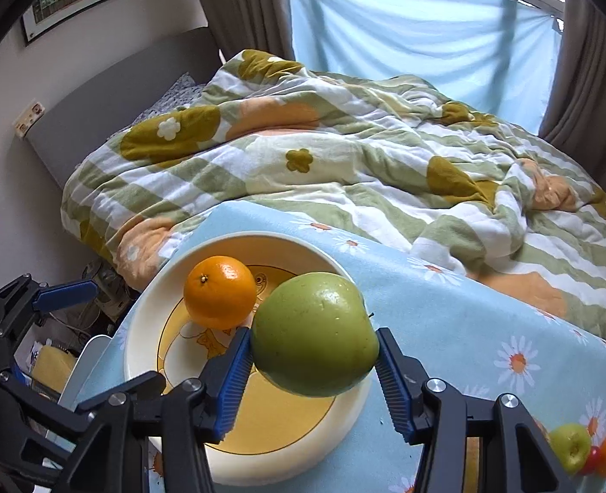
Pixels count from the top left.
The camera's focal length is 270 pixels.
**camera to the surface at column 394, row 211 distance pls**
It's 19.6 inches away.

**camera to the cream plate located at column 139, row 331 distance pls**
It's 7.5 inches away.

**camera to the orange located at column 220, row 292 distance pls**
It's 7.0 inches away.

